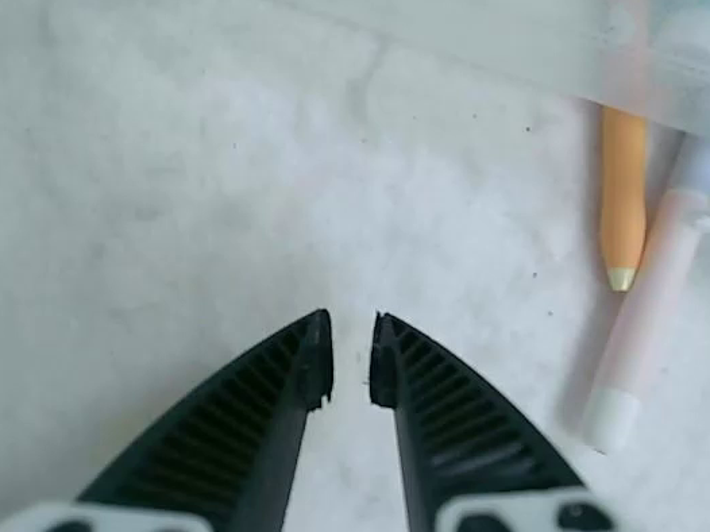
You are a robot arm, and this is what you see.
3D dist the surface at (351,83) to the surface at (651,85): 8.9 cm
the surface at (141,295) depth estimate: 15.8 cm
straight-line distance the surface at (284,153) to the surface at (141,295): 5.3 cm
